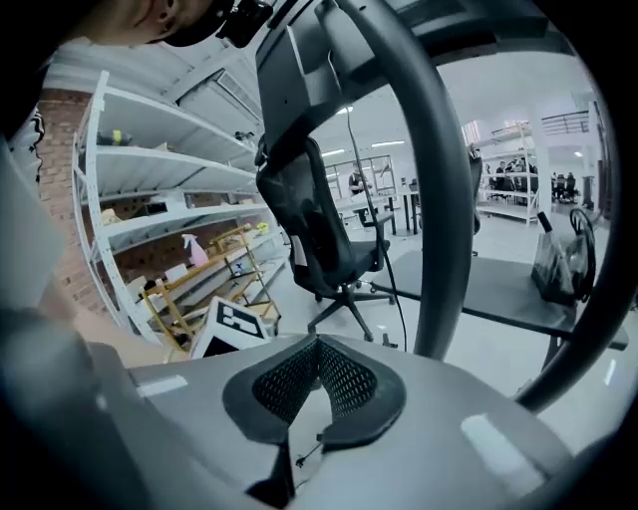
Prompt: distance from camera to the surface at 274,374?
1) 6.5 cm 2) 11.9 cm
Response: 1) 6.5 cm

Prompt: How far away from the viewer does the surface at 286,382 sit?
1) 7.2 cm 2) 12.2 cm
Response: 1) 7.2 cm

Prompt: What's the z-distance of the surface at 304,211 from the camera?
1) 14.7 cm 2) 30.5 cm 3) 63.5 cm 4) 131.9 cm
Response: 3) 63.5 cm

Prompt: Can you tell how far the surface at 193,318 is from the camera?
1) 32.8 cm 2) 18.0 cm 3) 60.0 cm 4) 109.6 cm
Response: 3) 60.0 cm

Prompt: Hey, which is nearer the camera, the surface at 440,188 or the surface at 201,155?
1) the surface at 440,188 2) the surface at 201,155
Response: 1) the surface at 440,188

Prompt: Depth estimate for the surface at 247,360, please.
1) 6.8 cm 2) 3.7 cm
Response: 1) 6.8 cm

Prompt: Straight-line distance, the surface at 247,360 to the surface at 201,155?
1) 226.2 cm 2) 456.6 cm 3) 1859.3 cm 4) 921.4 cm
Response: 1) 226.2 cm

